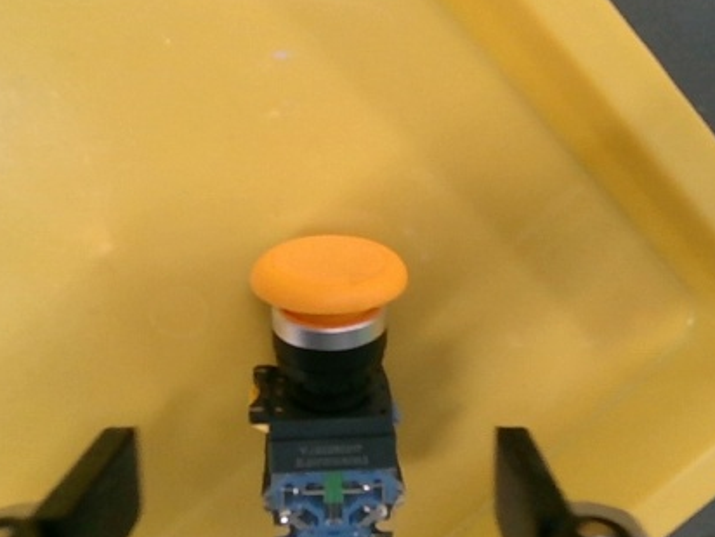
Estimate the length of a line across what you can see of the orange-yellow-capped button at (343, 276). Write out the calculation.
Actual span: about 3.8 cm
Edge pixels: (250, 276), (406, 276)
Span in pixels = 406 - 250 = 156 px
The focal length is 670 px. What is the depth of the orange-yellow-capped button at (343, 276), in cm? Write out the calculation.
Depth = focal length * actual span / span in pixels = 670 * 3.8 / 156 = 16.3 cm
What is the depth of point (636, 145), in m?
0.163
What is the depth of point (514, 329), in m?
0.197
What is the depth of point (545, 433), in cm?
20.8
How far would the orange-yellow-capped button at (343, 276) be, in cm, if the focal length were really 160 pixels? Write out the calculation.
Depth = focal length * actual span / span in pixels = 160 * 3.8 / 156 = 3.9 cm
